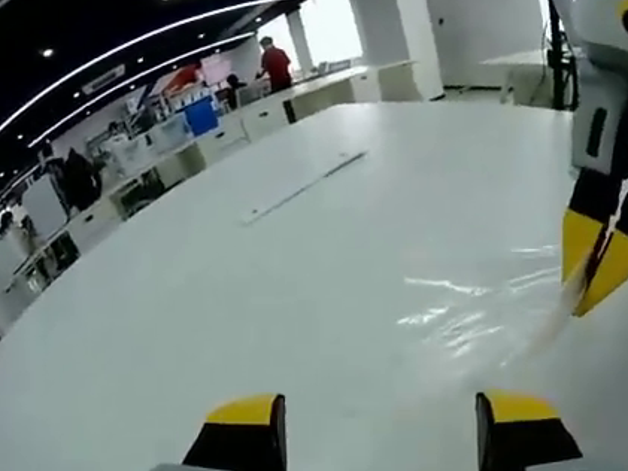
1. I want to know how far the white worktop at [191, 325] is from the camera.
36 cm.
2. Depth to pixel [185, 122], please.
226 cm.
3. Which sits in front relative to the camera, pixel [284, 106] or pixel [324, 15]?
Pixel [284, 106].
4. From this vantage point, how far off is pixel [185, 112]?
221 cm.
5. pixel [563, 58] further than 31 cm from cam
Yes.
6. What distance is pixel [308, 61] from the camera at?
575 cm.
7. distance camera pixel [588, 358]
15 cm.
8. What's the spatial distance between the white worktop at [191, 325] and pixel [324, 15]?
609 cm.
